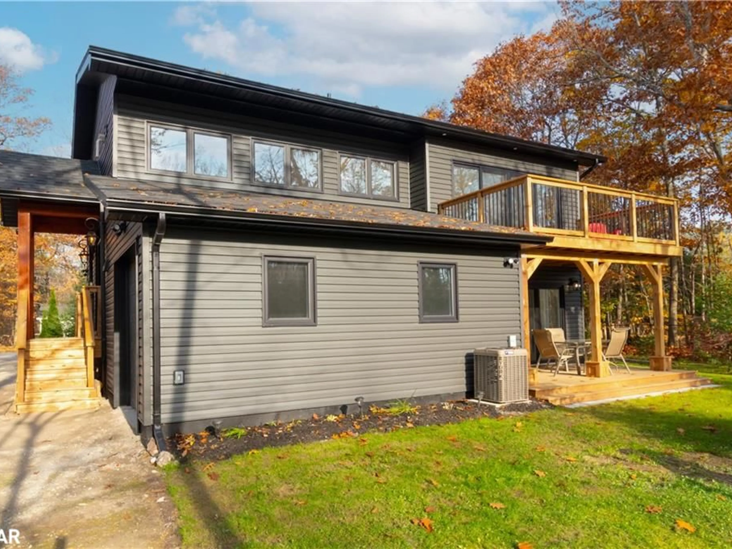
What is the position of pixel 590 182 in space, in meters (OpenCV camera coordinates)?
(8.88, -3.63, 20.24)

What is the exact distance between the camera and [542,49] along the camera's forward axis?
910 inches

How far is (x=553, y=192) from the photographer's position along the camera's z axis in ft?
39.0

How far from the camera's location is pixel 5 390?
9911 mm

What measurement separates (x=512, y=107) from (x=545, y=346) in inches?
596

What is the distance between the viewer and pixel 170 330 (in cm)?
612

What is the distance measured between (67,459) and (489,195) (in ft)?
27.4

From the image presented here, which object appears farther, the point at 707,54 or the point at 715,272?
the point at 715,272

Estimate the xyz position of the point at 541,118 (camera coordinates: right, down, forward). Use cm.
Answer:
(777, -690, 2259)

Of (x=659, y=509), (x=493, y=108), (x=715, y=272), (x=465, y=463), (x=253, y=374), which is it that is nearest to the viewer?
(x=659, y=509)

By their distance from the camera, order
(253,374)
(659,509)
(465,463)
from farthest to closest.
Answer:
(253,374) → (465,463) → (659,509)

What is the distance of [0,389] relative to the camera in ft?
33.2

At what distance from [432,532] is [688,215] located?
66.2 feet

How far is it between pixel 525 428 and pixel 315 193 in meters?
5.75

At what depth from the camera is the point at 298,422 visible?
6.80 m

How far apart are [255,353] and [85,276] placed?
21595 mm

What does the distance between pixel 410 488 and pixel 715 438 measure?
416 cm

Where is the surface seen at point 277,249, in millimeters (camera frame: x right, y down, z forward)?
(-1226, -349, 6945)

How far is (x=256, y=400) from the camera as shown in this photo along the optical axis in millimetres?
6619

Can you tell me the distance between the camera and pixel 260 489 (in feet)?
14.5

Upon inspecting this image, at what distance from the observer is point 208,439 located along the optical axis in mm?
5919

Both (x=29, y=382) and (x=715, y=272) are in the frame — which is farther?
(x=715, y=272)

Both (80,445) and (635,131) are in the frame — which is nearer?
(80,445)
